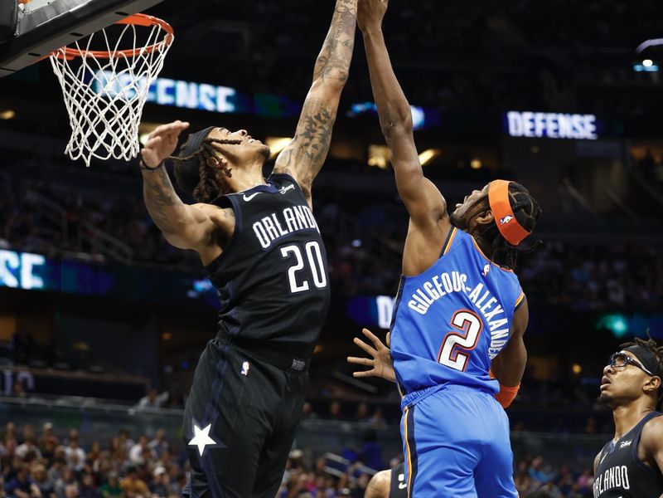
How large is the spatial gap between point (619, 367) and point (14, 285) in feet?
59.8

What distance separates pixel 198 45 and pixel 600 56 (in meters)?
13.8

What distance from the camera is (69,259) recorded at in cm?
2338

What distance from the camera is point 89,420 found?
1584cm

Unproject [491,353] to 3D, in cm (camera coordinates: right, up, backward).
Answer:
(77, -50, -518)

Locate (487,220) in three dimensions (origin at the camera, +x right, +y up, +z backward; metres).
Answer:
(0.76, 0.14, -5.21)

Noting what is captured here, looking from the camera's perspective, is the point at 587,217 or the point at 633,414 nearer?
the point at 633,414

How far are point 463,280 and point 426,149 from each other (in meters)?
30.3

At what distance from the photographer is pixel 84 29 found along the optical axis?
565cm

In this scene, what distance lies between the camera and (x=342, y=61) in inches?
221

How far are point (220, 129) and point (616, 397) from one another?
2.84 meters

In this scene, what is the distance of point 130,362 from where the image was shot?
27922mm

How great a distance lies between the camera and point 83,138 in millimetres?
6656

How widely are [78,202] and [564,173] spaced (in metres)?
17.6

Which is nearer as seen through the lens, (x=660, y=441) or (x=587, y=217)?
(x=660, y=441)

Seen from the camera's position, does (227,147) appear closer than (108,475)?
Yes

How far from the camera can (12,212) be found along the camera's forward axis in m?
23.5

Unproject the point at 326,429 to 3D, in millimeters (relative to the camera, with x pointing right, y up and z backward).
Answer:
(-89, -2975, -17641)

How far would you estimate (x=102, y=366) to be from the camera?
82.5ft

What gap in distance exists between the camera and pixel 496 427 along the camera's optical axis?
189 inches

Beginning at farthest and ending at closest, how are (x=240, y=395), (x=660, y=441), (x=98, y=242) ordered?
1. (x=98, y=242)
2. (x=660, y=441)
3. (x=240, y=395)

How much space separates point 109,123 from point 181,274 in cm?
1848

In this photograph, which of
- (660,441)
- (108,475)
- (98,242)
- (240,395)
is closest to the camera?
(240,395)
